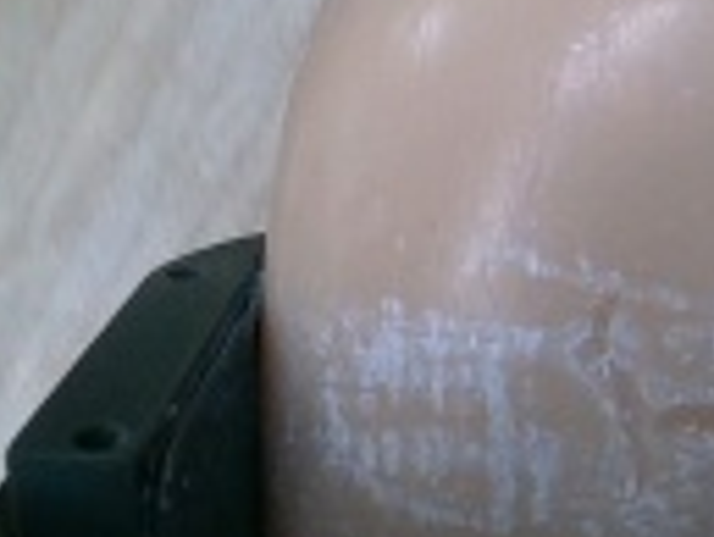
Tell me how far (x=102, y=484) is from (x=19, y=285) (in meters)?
0.071

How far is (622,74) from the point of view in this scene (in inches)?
2.57

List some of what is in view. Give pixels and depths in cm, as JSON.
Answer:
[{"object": "beige soap bar", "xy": [650, 395], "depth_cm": 6.4}]

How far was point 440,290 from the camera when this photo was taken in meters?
0.067

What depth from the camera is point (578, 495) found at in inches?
2.58

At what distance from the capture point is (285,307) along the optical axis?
76 millimetres

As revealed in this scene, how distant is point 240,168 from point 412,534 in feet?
0.211

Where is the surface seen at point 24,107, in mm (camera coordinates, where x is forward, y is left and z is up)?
(130, 34, 16)

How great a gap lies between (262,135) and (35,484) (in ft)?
0.212

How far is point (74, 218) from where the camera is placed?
0.131 metres

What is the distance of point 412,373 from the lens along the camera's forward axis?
0.068 m

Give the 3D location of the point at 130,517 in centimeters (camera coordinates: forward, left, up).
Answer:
(6.6, 1.2, -1.3)

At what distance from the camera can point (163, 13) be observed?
126mm

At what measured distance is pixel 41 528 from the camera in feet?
0.220
